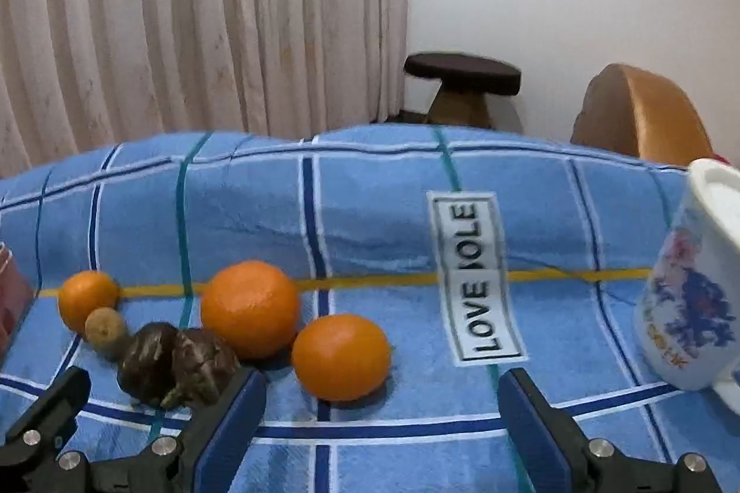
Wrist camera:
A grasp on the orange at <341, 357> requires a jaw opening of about 3.9 centimetres.
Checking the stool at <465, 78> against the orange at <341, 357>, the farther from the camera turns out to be the stool.
